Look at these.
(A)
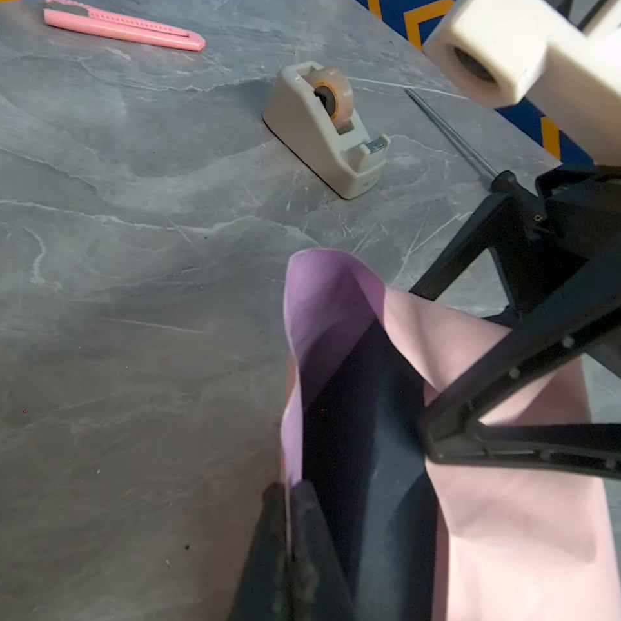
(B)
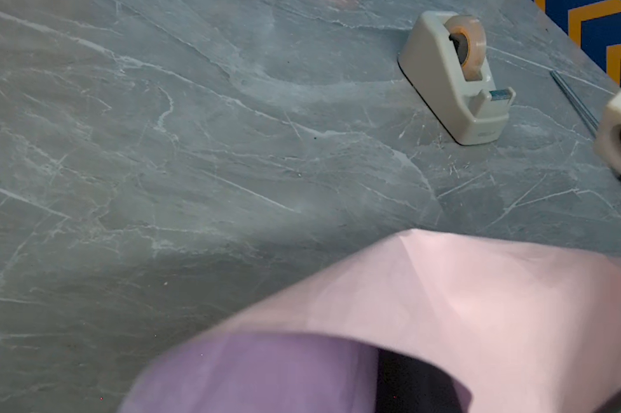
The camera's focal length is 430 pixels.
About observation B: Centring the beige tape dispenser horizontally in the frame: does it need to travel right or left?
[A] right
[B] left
B
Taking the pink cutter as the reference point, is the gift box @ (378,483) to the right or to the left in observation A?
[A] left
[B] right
B
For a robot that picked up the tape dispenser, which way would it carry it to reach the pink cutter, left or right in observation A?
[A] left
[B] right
A
